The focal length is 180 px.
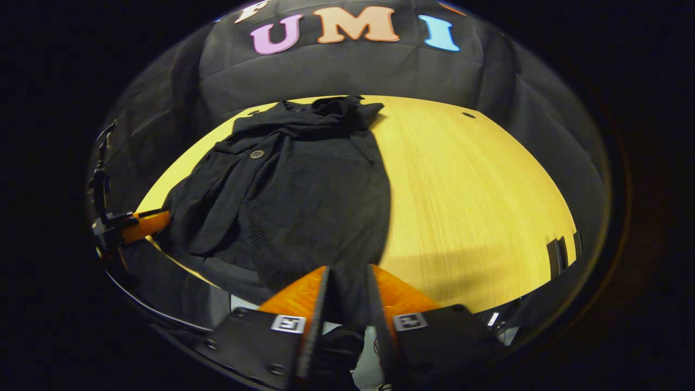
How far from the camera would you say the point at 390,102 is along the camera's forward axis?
1.587 feet

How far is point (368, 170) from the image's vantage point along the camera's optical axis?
23.3 cm

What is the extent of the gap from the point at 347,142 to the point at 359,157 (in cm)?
5.7

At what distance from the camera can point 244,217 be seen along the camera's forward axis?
0.586ft

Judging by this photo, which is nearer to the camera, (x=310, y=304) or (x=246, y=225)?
(x=310, y=304)

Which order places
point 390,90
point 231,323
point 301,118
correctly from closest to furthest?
point 231,323, point 301,118, point 390,90

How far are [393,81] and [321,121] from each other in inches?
23.90

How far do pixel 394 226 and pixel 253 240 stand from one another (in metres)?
0.144

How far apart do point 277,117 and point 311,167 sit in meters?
0.187

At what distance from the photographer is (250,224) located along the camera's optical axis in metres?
0.173

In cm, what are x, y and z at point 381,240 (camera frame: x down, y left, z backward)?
(3.0, -3.5, -16.3)

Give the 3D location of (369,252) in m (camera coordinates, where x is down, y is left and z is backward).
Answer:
(0.040, -0.023, -0.156)

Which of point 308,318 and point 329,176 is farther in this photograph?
point 329,176

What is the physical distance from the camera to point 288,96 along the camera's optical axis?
2.240ft

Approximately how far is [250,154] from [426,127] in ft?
1.267

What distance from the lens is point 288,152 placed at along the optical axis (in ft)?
0.867

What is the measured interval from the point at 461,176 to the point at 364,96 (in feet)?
1.780

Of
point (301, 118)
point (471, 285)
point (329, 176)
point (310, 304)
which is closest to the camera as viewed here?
point (310, 304)

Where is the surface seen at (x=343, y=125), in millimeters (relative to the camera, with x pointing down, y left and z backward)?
(-174, 0, -284)

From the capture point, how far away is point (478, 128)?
0.375 metres

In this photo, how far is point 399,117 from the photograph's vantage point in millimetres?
389

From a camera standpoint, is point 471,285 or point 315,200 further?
point 315,200

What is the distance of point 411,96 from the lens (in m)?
0.606
